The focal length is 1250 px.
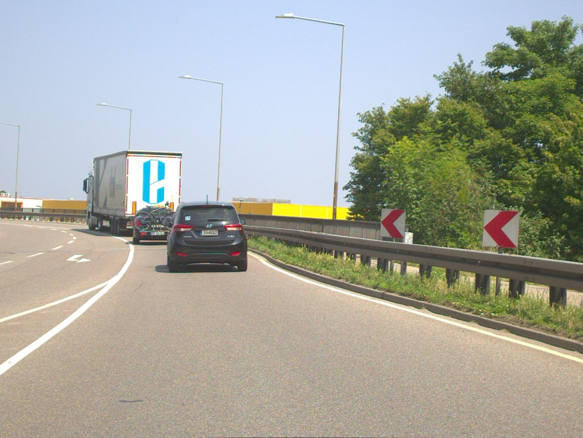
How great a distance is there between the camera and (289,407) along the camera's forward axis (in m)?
9.31

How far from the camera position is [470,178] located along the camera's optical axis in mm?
32636

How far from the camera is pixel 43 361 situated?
1198 cm

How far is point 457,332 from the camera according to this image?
15.1 m

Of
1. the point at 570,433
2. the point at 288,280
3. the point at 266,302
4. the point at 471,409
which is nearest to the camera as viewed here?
the point at 570,433

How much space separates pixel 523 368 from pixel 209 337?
4.08m

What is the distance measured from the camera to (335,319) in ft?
54.6

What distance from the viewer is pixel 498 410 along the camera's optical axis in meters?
9.25

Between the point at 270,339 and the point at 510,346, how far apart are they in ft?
8.75

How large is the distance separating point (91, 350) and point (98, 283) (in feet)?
35.8

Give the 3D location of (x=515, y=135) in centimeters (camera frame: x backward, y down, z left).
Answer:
(-4339, -287, -777)

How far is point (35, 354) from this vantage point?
1245cm

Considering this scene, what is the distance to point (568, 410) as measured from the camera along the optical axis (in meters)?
9.39

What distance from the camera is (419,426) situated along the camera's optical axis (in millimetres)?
8566

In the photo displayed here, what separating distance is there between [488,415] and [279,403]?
1588mm

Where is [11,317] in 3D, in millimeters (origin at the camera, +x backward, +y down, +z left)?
(-16543, 1298, 3710)

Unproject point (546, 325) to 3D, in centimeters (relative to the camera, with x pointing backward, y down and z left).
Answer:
(-1414, 120, -289)

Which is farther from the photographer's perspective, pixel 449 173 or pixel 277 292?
pixel 449 173

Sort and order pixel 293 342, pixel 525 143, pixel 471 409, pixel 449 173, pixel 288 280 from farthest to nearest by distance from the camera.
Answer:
pixel 525 143 > pixel 449 173 > pixel 288 280 > pixel 293 342 > pixel 471 409

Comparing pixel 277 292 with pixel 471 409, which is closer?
pixel 471 409

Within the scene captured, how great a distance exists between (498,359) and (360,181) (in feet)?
119

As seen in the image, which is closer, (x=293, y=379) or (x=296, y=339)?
(x=293, y=379)

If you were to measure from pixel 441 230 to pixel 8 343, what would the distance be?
20392mm
